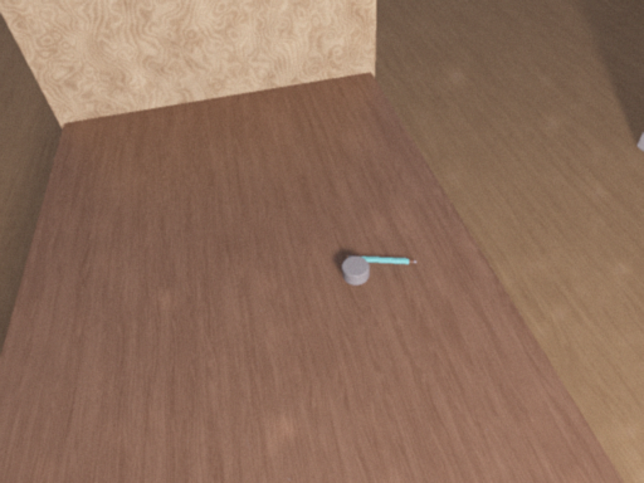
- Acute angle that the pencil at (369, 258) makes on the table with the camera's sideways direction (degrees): 7
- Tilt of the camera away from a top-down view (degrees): 44
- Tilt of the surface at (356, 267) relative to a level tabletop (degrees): 0
